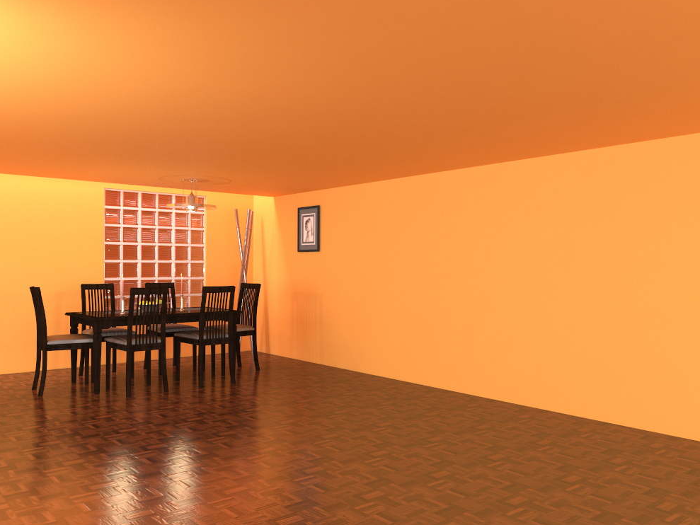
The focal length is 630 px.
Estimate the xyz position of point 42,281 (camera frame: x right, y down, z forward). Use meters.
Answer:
(-2.81, 0.18, 5.73)

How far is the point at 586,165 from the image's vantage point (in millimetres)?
4016

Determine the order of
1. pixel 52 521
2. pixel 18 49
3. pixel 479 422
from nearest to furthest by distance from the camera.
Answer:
pixel 18 49 → pixel 52 521 → pixel 479 422

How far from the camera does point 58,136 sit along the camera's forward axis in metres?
3.66

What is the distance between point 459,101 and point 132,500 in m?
2.22

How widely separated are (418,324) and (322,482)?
2497mm

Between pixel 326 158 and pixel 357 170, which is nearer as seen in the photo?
pixel 326 158

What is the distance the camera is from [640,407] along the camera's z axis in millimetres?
3741

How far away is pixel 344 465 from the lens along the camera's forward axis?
9.94ft

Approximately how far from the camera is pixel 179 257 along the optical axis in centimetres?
660

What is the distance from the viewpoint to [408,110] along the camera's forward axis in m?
3.00

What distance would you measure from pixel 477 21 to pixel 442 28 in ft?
0.38

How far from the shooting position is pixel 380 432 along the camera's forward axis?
364 cm

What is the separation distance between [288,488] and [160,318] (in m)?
2.65

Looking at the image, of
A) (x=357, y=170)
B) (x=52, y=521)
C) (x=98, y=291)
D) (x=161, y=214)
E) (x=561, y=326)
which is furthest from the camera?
(x=161, y=214)

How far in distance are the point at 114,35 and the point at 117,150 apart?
7.14ft

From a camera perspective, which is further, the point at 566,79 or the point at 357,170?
the point at 357,170

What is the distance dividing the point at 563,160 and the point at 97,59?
9.78ft

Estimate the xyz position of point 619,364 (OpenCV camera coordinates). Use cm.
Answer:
(165, 63, 384)

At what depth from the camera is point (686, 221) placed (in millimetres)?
3543

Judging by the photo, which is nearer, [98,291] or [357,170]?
[357,170]

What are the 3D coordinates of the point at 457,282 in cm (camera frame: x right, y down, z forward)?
(83, 16, 483)

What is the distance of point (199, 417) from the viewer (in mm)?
3974
